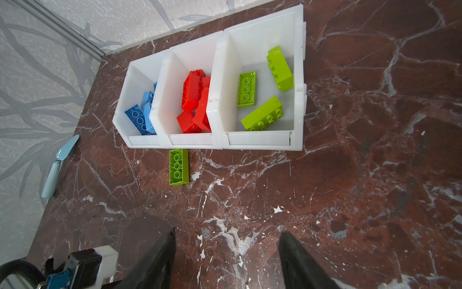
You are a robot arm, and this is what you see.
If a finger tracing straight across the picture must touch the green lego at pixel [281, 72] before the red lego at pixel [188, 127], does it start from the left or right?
Right.
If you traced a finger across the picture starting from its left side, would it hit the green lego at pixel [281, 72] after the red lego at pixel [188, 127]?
Yes.
